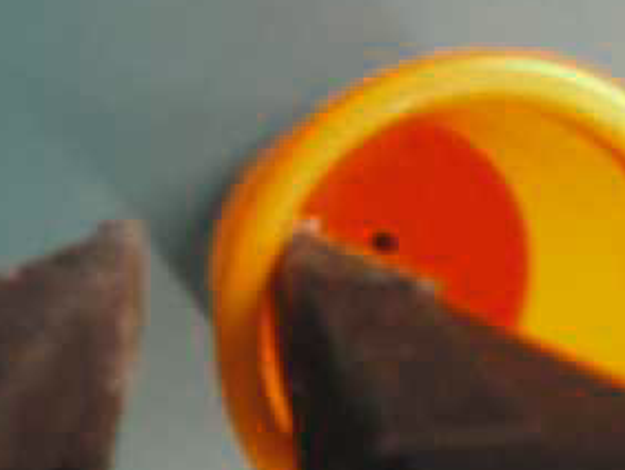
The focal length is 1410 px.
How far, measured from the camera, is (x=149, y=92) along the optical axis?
209 mm

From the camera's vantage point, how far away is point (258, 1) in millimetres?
212

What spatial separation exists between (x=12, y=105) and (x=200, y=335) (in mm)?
45

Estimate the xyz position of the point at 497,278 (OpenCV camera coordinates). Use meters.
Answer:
(0.026, 0.006, 0.205)

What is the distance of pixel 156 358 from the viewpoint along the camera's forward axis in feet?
0.694

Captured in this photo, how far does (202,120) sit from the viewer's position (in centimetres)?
21.1

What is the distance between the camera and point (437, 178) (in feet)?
0.672

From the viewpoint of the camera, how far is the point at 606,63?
22.5 cm

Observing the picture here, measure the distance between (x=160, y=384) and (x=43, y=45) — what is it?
0.054 metres

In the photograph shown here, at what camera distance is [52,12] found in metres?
0.205

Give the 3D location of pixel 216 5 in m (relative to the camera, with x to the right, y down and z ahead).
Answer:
(-0.014, -0.034, 0.211)

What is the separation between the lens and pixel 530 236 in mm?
202

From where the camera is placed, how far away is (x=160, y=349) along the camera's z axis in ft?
0.694

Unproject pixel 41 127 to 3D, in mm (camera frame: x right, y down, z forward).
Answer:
(-40, -16, 206)
